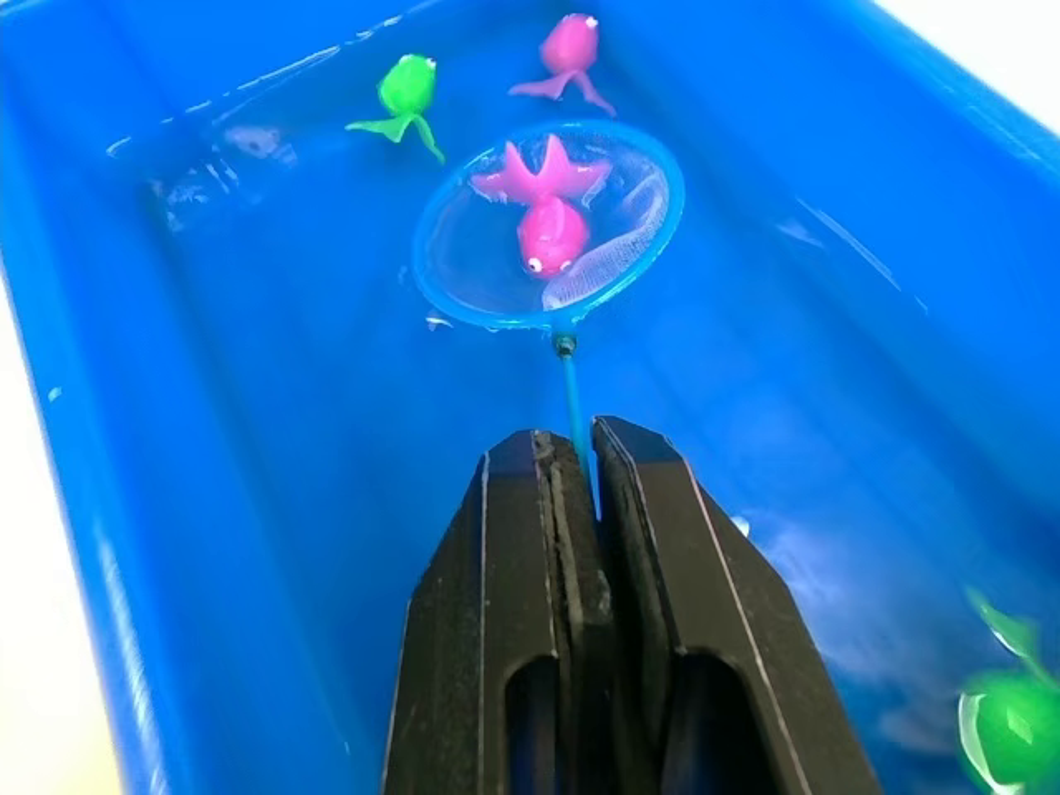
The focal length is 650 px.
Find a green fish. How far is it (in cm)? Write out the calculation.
Location: (399, 83)
Edge pixels: (395, 143), (426, 57)
Apparent span = √((426 - 395)² + (143 - 57)²) = 91 px
Actual span ≈ 2.9 cm
Distance from the camera = focal length × actual span / apparent span = 650 × 2.9 / 91 = 20.7 cm
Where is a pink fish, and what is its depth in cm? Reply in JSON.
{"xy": [549, 236], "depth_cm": 16.5}
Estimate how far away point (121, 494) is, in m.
0.114
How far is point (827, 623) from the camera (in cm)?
14.0
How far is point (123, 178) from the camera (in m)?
0.219
